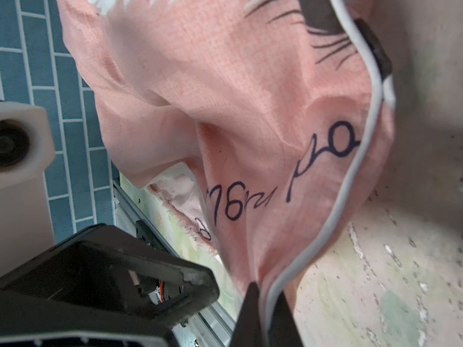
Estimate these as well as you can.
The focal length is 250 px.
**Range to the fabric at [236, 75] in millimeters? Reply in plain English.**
Along the camera's viewing axis, the fabric is 111 mm out.

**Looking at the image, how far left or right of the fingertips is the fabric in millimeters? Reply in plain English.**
To be in line with the fabric, the fingertips should slide 10 mm to the left.

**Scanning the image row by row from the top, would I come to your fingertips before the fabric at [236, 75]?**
No.

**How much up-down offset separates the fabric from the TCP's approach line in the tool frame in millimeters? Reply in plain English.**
The gripper's vertical error to the fabric, expressed in its own frame, is 64 mm up.

